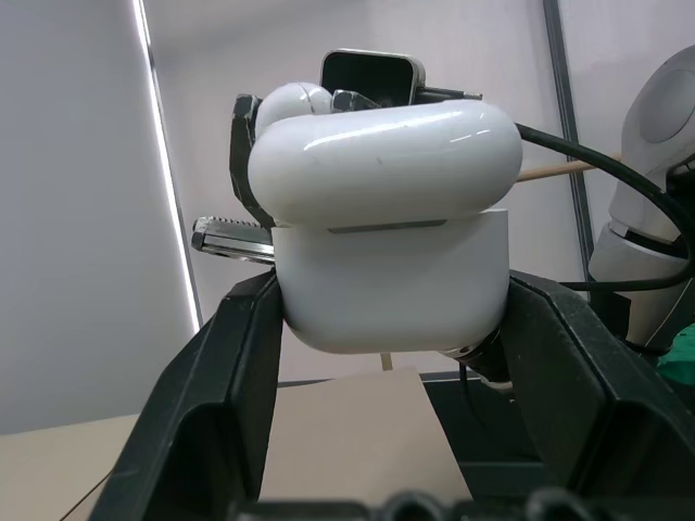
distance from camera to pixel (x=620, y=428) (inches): 2.4
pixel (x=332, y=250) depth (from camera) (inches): 3.4
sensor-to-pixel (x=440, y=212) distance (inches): 3.0
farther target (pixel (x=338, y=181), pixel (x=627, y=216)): pixel (x=627, y=216)
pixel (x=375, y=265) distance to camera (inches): 3.4
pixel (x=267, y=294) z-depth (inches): 3.3
